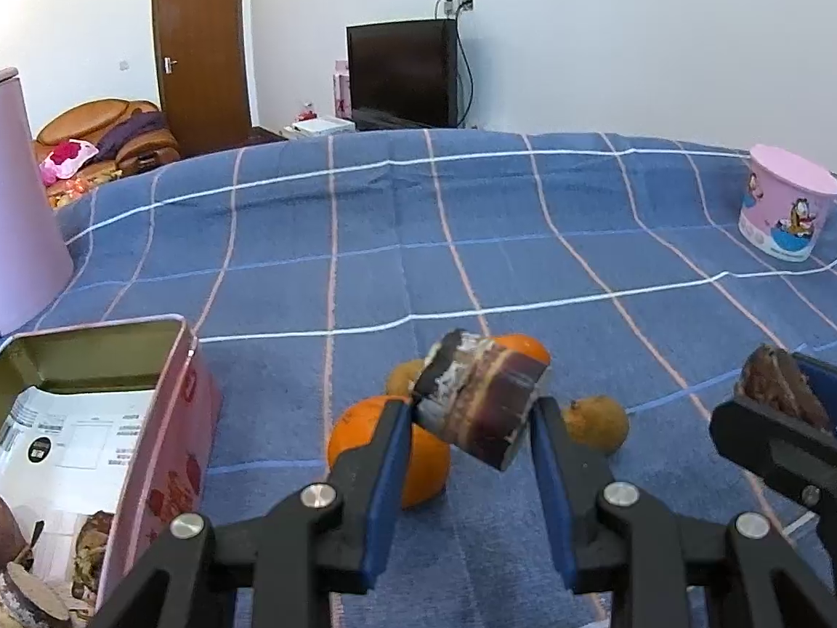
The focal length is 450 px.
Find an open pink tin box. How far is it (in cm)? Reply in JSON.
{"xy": [171, 456], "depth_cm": 13.4}
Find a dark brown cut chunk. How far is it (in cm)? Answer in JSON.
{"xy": [484, 402], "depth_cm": 10.9}
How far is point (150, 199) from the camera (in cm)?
32.7
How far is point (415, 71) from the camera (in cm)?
155.2
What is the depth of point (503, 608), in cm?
12.3
